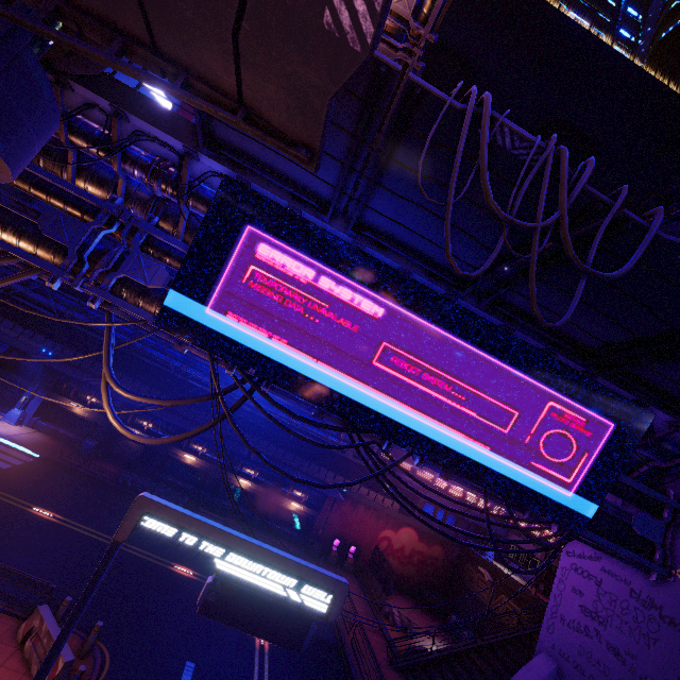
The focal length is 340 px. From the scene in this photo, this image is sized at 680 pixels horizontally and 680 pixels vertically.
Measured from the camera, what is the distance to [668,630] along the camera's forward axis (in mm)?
10547

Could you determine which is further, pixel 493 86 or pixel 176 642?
pixel 493 86

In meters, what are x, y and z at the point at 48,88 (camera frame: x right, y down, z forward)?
(-4.37, -3.76, 5.09)

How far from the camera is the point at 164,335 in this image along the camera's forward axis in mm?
10461

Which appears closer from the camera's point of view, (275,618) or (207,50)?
(207,50)

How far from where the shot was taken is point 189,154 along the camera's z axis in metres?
8.87

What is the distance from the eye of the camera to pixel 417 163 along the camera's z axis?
679cm

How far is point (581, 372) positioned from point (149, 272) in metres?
13.0

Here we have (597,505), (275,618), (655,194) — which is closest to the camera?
(275,618)

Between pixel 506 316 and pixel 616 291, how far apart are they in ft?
8.72

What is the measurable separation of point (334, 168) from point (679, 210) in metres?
45.3

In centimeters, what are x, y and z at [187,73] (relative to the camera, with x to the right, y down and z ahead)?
(-140, -245, 313)

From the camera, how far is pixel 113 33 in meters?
3.04

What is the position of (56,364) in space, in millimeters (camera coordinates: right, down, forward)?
(-20937, 1846, 25141)

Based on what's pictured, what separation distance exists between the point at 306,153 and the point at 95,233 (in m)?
37.8

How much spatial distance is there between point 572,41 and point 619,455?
7115 centimetres

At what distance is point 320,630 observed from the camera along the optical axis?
19.6 m

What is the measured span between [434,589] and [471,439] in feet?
97.6

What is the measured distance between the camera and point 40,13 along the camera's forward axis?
294cm

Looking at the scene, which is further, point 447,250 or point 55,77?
point 55,77

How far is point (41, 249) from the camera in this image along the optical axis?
931 centimetres

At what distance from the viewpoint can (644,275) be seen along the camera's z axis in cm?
680

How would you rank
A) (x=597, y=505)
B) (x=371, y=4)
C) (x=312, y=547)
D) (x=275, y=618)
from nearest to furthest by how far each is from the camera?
1. (x=371, y=4)
2. (x=275, y=618)
3. (x=597, y=505)
4. (x=312, y=547)
